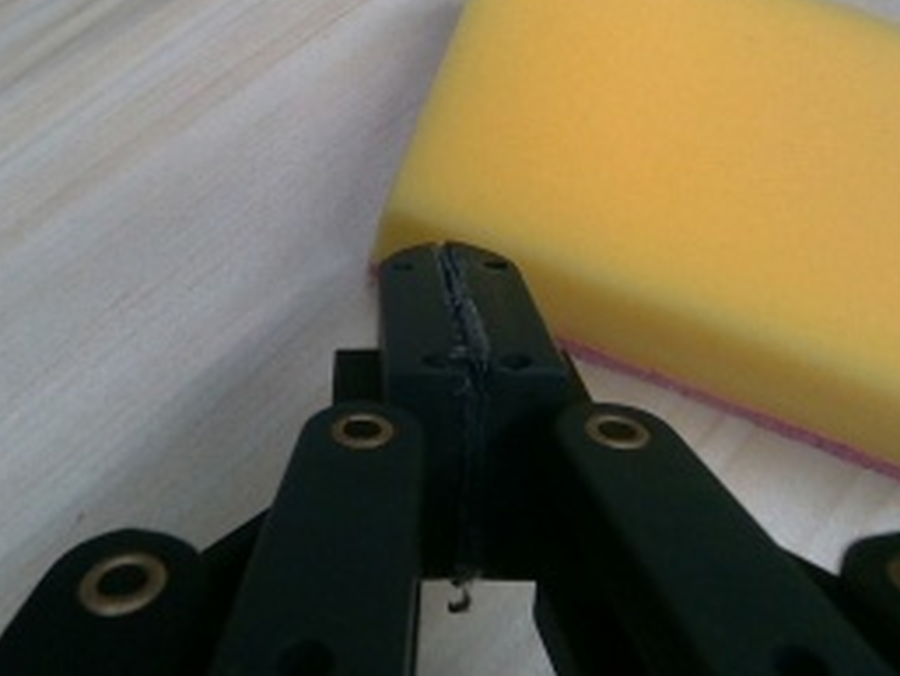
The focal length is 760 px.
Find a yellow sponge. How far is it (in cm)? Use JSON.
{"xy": [786, 194], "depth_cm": 12.0}
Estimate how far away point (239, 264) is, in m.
0.137
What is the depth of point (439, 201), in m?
0.112
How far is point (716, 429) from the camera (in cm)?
13.4
